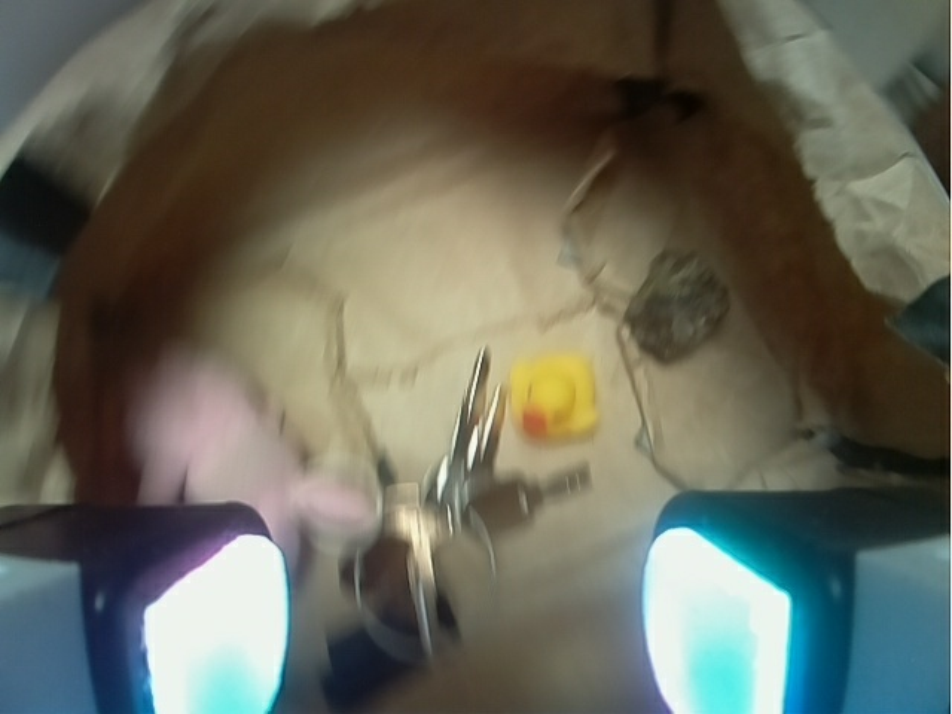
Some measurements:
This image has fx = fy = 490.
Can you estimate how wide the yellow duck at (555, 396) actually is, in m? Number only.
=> 0.030
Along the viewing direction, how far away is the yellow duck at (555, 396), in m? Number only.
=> 0.169
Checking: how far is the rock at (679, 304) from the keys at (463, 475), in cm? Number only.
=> 9.9
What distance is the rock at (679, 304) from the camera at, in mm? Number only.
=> 168
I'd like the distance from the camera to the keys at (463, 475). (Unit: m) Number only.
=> 0.186
